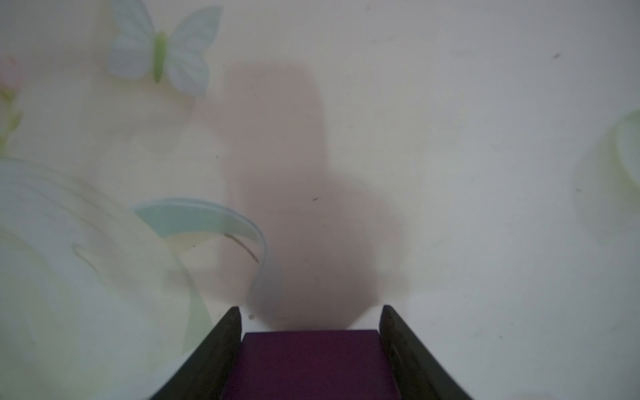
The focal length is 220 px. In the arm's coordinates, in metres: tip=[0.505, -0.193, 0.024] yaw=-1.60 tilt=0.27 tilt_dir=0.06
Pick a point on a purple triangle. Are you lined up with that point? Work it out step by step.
Purple triangle: at (312, 363)
Going straight down, the gripper lands at: (313, 302)
Error right in the image ≈ 0.000 m
Error up in the image ≈ -0.007 m
Image right, in the arm's axes = (cos(yaw), sin(yaw)) = (cos(-1.60), sin(-1.60)) = (-0.029, -1.000)
Image up, in the arm's axes = (-sin(yaw), cos(yaw)) = (1.000, -0.029)
Move = error right × image right + error up × image up = 0.000 × (-0.029, -1.000) + (-0.007) × (1.000, -0.029) = (-0.007, 0.000) m
Target = tip + move = (0.505, -0.193) + (-0.007, 0.000) = (0.498, -0.193) m
Length of the move = √((-0.007)² + 0.000²) = 0.007 m
Lined up (within 0.02 m)? 0.007 < 0.02, so yes
